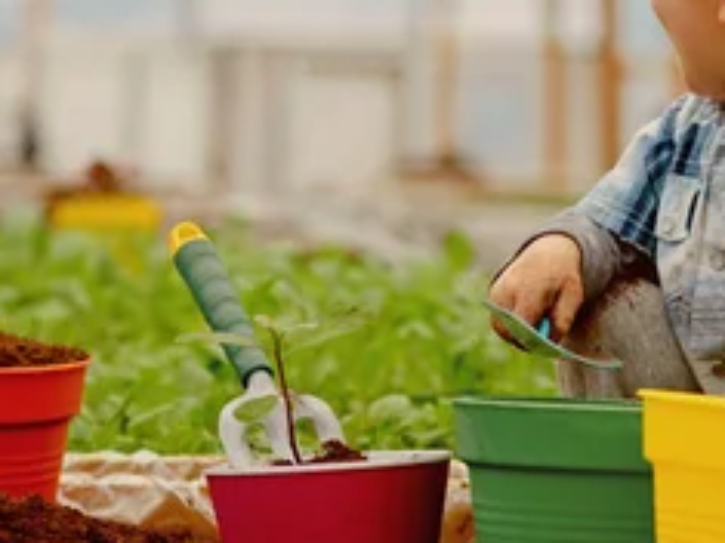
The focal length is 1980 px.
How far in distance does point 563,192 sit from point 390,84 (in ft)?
33.6

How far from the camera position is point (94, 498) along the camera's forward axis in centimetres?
197

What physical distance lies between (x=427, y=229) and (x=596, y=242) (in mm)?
6693

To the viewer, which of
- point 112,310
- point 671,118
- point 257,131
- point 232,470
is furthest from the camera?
point 257,131

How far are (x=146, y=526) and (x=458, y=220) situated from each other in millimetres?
6284

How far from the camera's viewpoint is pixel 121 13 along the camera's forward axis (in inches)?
934

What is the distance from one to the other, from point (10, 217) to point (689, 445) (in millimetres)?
3152

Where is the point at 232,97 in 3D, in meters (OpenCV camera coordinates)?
(-1.43, -1.92, 21.77)

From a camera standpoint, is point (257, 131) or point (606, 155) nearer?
point (606, 155)

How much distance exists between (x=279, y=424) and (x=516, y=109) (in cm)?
2167

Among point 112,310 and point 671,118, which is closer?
point 671,118

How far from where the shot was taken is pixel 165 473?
200 cm

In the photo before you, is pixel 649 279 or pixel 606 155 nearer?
pixel 649 279

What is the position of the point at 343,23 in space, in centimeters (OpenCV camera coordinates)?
(-22, -288, 2288)

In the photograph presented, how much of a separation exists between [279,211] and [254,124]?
13.3 m

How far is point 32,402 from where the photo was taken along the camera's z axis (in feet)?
5.84

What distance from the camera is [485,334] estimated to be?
2614mm

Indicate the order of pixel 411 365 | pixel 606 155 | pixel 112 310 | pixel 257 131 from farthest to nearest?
1. pixel 257 131
2. pixel 606 155
3. pixel 112 310
4. pixel 411 365

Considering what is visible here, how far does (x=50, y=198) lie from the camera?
235 inches

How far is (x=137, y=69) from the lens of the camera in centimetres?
2308

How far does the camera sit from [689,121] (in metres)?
1.86

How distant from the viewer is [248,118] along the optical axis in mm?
21903

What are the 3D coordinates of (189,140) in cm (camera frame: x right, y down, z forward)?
(-203, -154, 2324)
